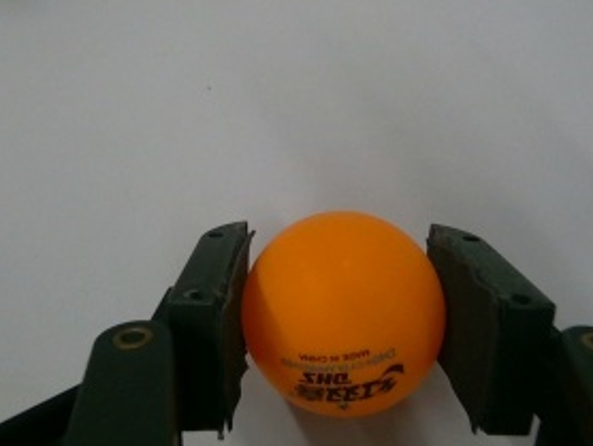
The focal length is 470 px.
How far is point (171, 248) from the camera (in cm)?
13.1
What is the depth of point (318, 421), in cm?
11.0
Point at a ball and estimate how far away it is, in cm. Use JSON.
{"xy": [344, 304], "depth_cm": 6.3}
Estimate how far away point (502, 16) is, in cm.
15.3
